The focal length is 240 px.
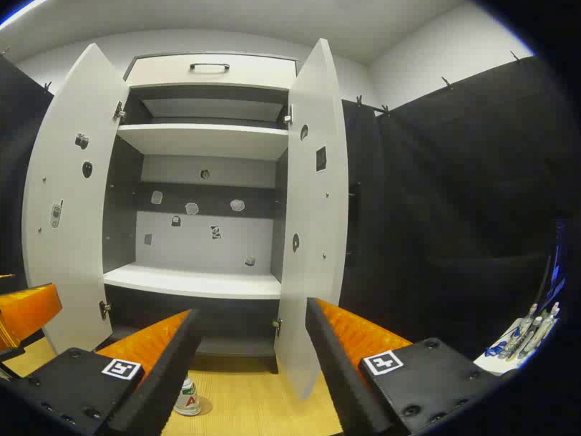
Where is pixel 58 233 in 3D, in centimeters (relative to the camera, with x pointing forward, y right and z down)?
(24.3, -40.3, 3.9)

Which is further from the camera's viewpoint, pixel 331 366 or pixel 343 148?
pixel 343 148

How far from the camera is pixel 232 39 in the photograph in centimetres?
166.7

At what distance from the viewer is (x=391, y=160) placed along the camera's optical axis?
129.9 cm

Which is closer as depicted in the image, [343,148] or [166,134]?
[343,148]

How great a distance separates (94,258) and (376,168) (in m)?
1.378

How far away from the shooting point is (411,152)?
1.183 m

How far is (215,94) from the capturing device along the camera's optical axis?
58.0 centimetres

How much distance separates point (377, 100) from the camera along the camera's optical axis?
2099 mm

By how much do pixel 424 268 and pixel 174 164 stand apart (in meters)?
1.299

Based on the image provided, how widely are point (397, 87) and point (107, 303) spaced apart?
9.231 feet

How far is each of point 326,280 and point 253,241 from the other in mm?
518

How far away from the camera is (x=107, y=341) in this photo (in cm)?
38.2

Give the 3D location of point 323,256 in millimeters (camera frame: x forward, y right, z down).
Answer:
(340, 52, 66)

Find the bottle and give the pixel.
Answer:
(188,397)

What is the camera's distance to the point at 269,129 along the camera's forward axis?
21.51 inches

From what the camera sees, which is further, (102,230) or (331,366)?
(102,230)

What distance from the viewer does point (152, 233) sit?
0.712 m
